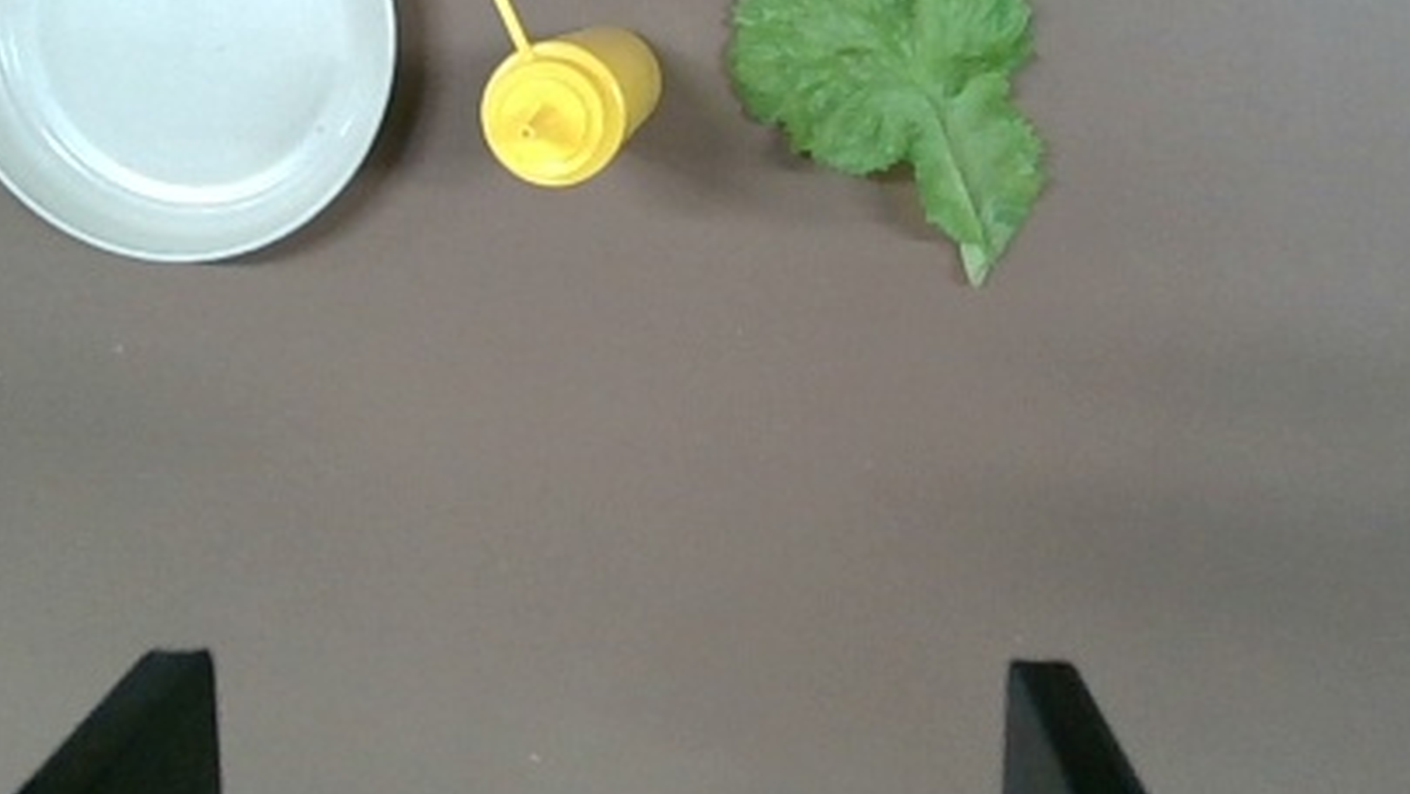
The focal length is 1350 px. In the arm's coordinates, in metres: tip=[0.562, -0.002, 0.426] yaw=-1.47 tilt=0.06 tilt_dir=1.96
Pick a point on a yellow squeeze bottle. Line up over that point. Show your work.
Yellow squeeze bottle: pixel (569, 99)
Going straight down, the gripper lands at: (733, 207)
Error right in the image ≈ -0.047 m
Error up in the image ≈ 0.057 m
Image right, in the arm's axes = (cos(yaw), sin(yaw)) = (cos(-1.47), sin(-1.47)) = (0.101, -0.995)
Image up, in the arm's axes = (-sin(yaw), cos(yaw)) = (0.995, 0.101)
Move = error right × image right + error up × image up = -0.047 × (0.101, -0.995) + 0.057 × (0.995, 0.101) = (0.052, 0.053) m
New position = tip + move = (0.562, -0.002) + (0.052, 0.053) = (0.614, 0.051) m
Length of the move = √(0.052² + 0.053²) = 0.074 m
Already lined up (within 0.02 m)? 0.074 ≥ 0.02, so no
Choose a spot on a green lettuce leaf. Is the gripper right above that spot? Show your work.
Green lettuce leaf: pixel (886, 40)
Going straight down, the gripper lands at: (733, 207)
Error right in the image ≈ 0.065 m
Error up in the image ≈ 0.073 m
Image right, in the arm's axes = (cos(yaw), sin(yaw)) = (cos(-1.47), sin(-1.47)) = (0.101, -0.995)
Image up, in the arm's axes = (-sin(yaw), cos(yaw)) = (0.995, 0.101)
Move = error right × image right + error up × image up = 0.065 × (0.101, -0.995) + 0.073 × (0.995, 0.101) = (0.079, -0.057) m
New position = tip + move = (0.562, -0.002) + (0.079, -0.057) = (0.641, -0.059) m
Length of the move = √(0.079² + (-0.057)²) = 0.097 m
Lined up (within 0.02 m)? 0.097 ≥ 0.02, so no
